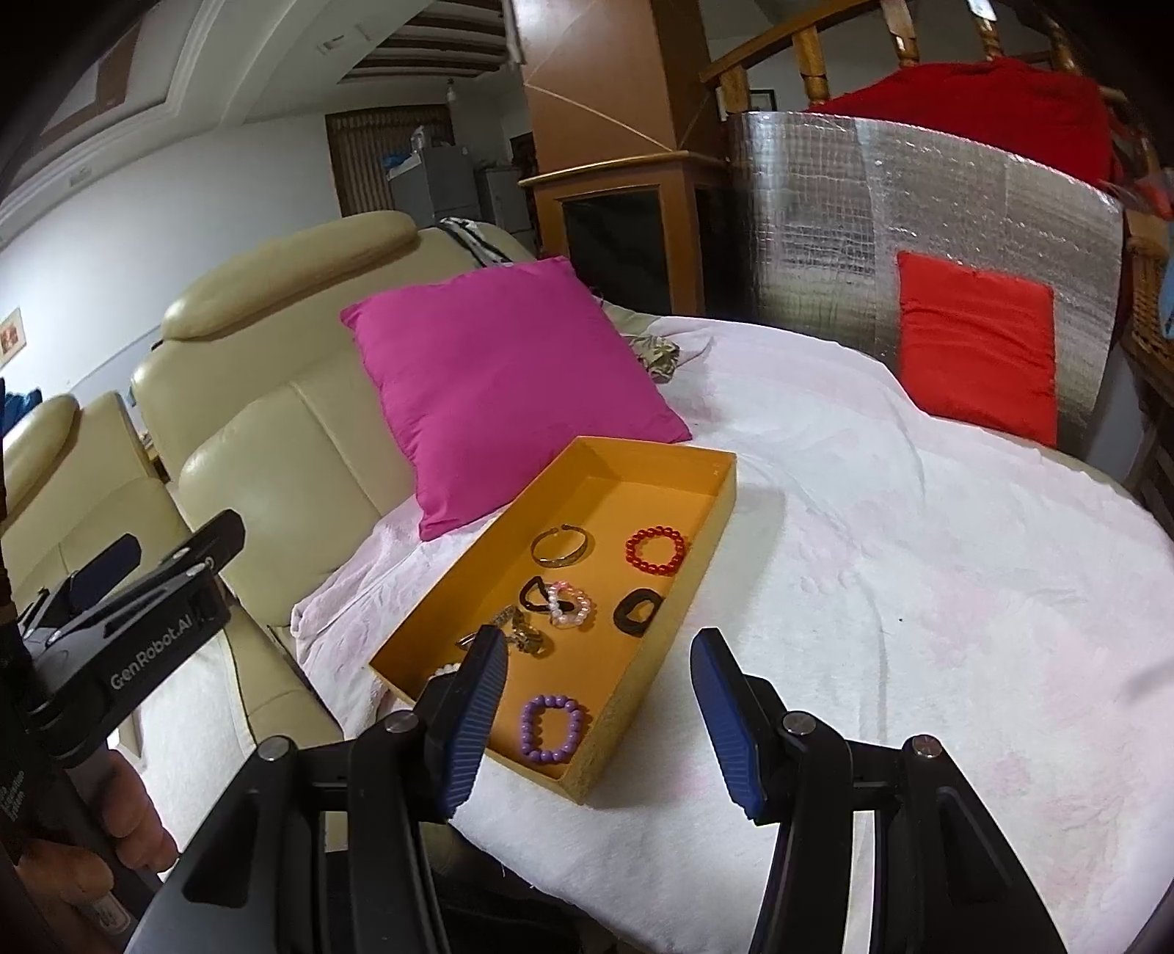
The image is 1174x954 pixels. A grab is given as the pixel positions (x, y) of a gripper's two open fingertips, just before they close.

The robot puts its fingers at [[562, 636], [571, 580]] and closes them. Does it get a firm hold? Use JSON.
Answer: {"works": true}

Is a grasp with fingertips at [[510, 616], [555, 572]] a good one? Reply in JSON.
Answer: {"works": true}

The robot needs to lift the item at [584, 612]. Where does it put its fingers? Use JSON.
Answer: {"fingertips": [[553, 576], [558, 639]]}

